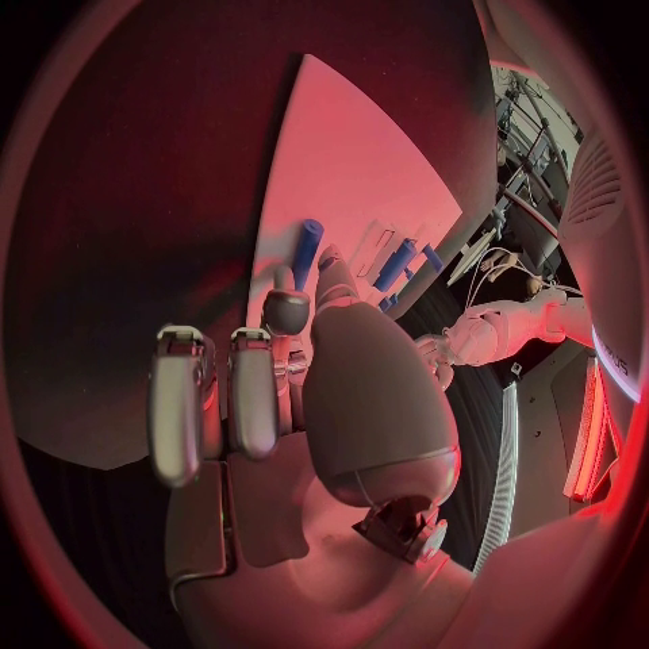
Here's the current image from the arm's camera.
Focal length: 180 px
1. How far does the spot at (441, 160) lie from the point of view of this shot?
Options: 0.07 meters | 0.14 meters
0.14 meters
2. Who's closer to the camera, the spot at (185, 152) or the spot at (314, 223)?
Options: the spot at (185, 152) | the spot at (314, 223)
the spot at (185, 152)
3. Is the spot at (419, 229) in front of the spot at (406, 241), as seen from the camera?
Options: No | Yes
No
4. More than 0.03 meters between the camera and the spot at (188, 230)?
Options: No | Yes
Yes
